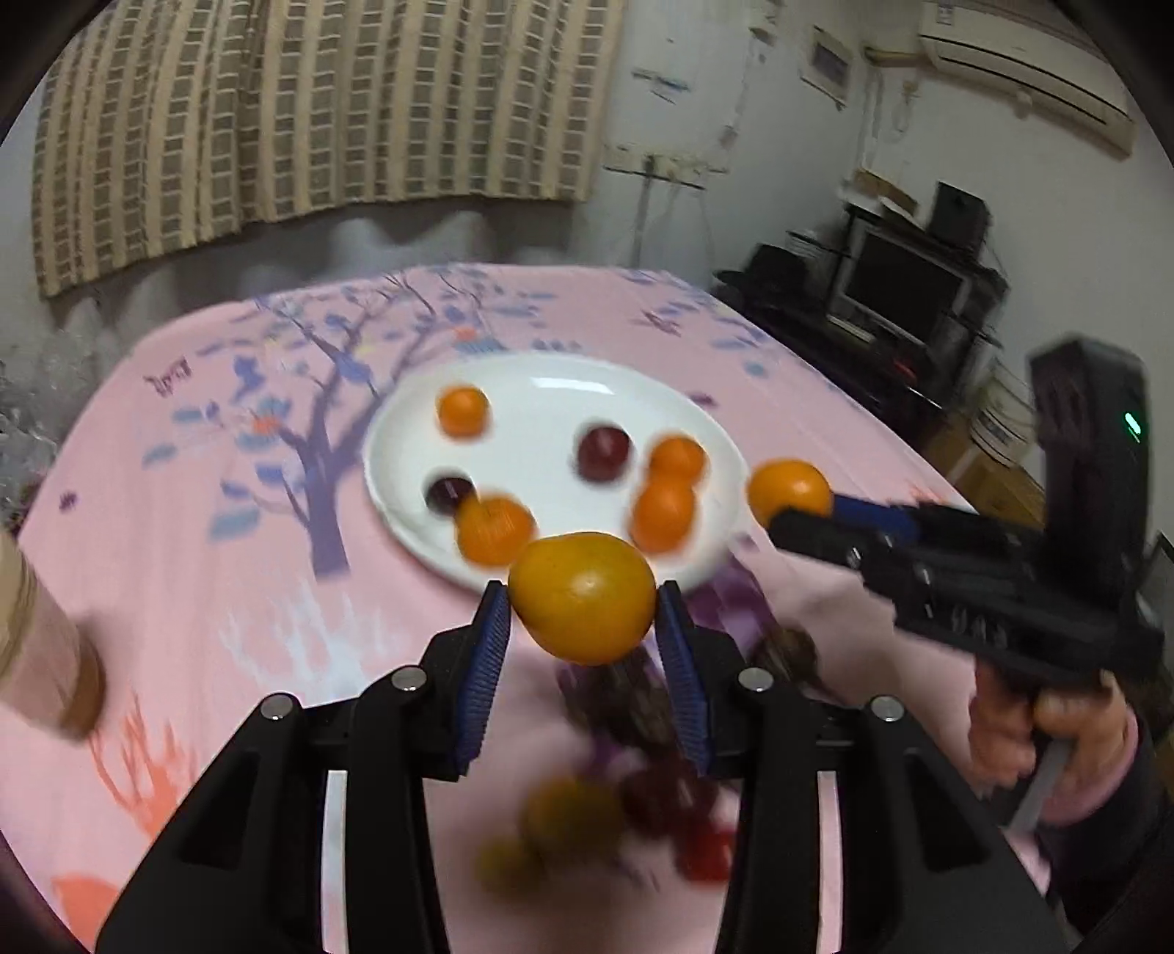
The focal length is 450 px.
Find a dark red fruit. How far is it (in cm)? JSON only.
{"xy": [605, 448], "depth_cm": 29.0}
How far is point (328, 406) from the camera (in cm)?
33.5
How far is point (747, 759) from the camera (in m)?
0.062
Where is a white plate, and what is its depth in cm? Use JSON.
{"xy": [544, 398], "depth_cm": 37.0}
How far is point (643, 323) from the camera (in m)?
0.564
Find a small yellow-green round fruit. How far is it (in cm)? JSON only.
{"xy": [580, 591], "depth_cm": 11.8}
